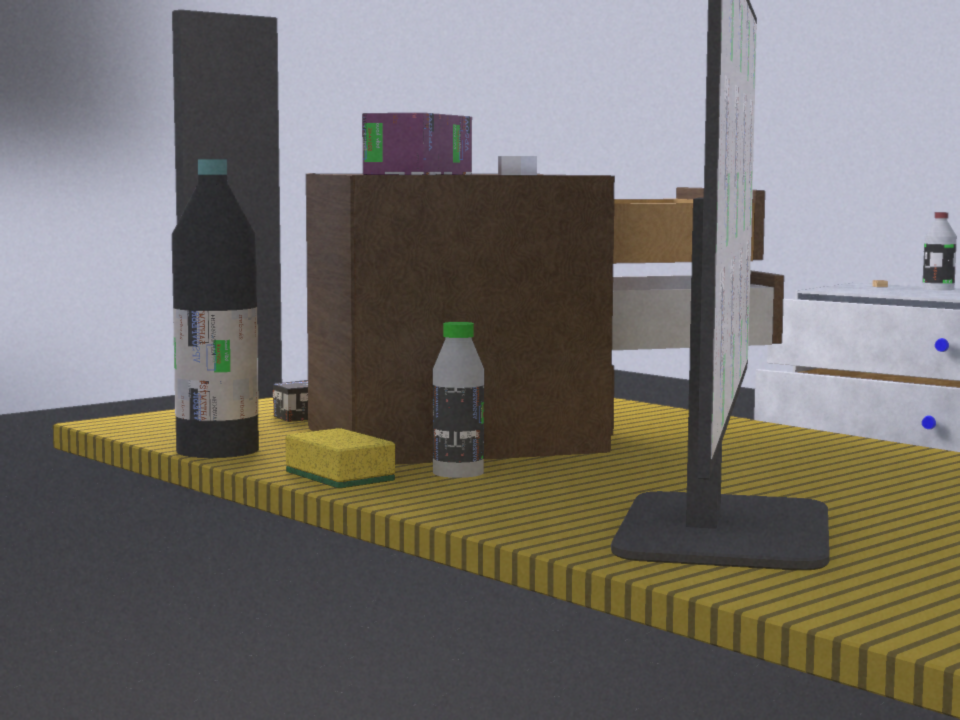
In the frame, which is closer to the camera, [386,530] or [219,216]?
[386,530]

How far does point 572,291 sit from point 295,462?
34.2 cm

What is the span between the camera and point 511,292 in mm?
1580

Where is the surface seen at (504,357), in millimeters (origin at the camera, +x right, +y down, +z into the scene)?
(26, -3, 1586)

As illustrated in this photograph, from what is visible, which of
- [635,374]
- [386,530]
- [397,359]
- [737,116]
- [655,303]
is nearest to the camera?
[737,116]

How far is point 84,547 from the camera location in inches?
158.74

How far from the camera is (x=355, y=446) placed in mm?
1459

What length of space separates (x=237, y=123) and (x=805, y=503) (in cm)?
365.1

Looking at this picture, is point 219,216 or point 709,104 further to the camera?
point 219,216

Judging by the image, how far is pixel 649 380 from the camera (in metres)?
7.191

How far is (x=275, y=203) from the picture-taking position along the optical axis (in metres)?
4.863

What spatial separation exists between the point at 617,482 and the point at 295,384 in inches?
20.47

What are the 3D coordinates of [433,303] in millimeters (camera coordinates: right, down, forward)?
(-48, -58, 1556)

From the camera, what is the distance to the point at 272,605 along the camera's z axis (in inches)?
138.18

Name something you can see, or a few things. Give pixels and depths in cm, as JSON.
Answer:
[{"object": "box", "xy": [416, 144], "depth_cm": 157.8}]

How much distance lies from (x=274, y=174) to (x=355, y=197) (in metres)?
3.401

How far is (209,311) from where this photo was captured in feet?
5.170

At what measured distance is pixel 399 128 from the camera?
1583 millimetres
